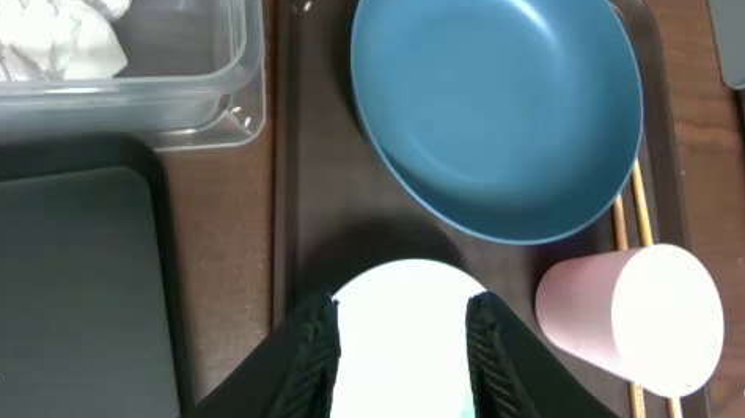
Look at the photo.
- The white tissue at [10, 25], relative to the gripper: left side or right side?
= left
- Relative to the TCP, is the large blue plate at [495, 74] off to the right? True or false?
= True
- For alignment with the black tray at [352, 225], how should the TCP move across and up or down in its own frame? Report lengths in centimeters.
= left 2.8; down 10.7
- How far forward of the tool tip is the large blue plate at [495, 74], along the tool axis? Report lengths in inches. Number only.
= 10.6
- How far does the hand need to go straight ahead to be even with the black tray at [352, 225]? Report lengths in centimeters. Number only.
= 17.8
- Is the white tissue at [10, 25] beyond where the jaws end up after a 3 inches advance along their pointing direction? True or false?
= True
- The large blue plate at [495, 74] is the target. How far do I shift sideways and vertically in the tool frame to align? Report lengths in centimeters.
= right 6.7; down 4.5
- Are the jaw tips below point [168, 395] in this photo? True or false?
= False
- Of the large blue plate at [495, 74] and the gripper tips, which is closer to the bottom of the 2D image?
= The gripper tips
